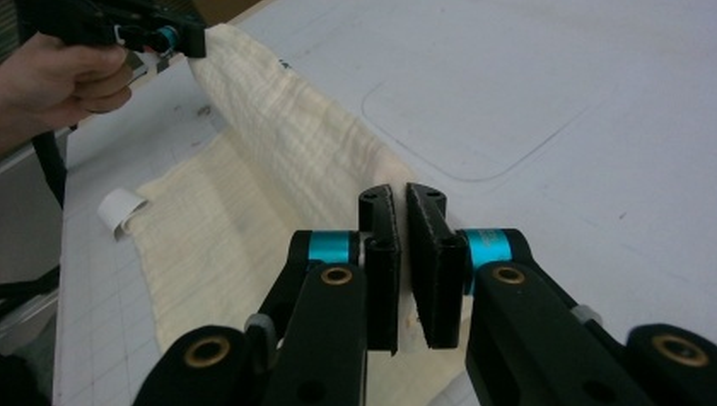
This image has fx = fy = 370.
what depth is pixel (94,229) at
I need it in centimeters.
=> ~32.6 centimeters.
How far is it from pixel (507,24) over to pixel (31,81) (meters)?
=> ~0.382 meters.
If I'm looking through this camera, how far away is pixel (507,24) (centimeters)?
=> ~30.5 centimeters.
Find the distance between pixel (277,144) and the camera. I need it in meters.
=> ~0.211 meters.
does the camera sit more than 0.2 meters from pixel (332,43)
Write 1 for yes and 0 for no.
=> 1
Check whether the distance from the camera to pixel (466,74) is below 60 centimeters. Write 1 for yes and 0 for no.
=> 1
